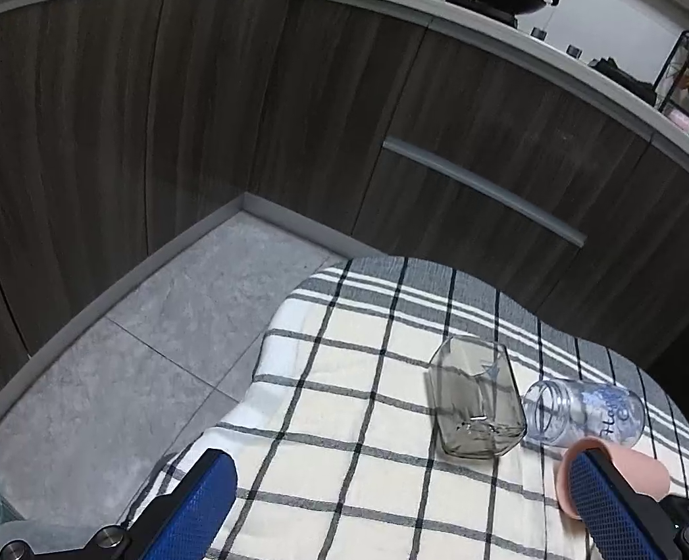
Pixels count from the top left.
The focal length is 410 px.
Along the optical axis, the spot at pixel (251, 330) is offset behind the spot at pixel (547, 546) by 29.3 inches.
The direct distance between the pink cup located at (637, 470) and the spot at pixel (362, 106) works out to 39.2 inches.
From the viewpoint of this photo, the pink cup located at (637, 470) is 9.6 inches away.
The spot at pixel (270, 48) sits 38.1 inches from the camera.
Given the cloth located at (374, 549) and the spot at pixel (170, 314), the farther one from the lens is the spot at pixel (170, 314).
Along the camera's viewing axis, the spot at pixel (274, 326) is 14.6 inches out.
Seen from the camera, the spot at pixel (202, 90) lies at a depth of 33.0 inches.
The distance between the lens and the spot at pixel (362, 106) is 39.3 inches.
